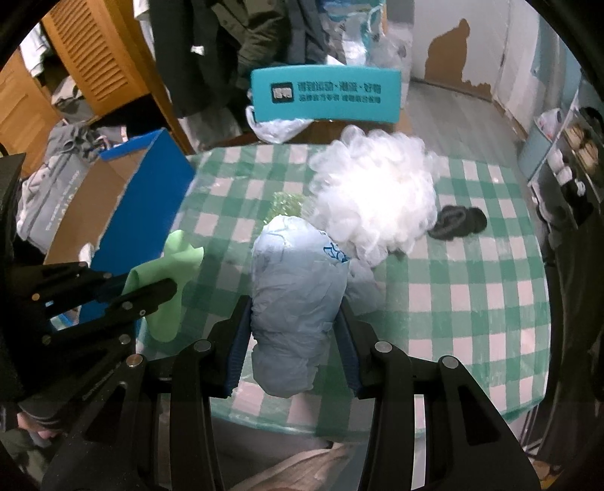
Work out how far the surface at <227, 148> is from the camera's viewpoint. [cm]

Around 37.5 cm.

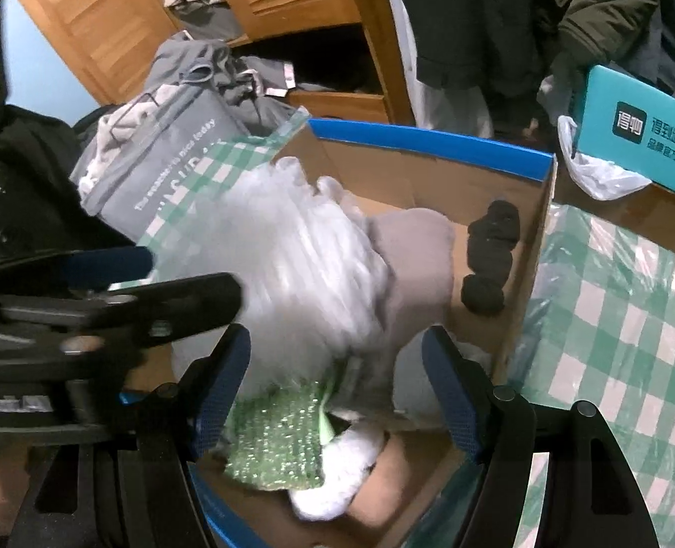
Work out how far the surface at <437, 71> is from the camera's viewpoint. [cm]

Around 40.0 cm.

